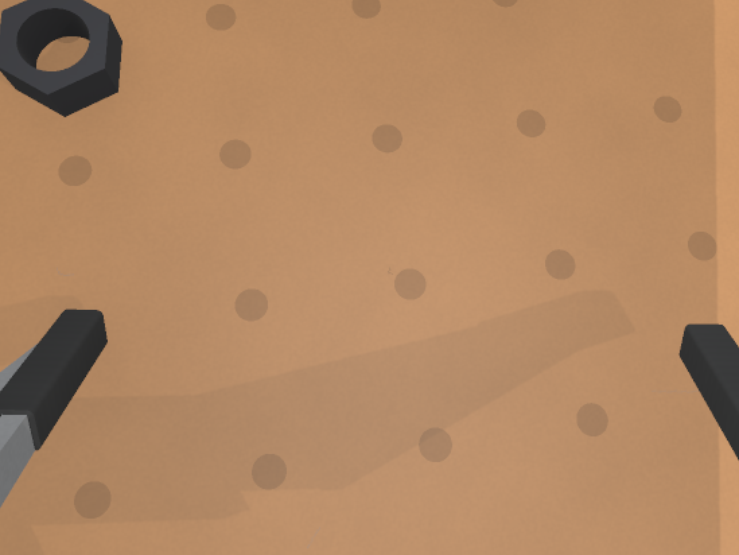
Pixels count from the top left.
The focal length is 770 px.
Horizontally, the nut is offset from the gripper to the left.
Relative to my fingers, pixel (331, 109) is on my left.
In its own frame, the gripper should go toward pixel (662, 217) by 54 mm to the right and 10 mm up.
In the plane normal to the approach direction, the tool must move to align with pixel (724, 23) by 72 mm to the right and 44 mm up.
The vertical component of the nut's offset from the gripper axis, in the wrist image, is 47 mm up.
Aligning the fingers with pixel (331, 109), as seen in the wrist camera, takes a vertical move of 30 mm up.
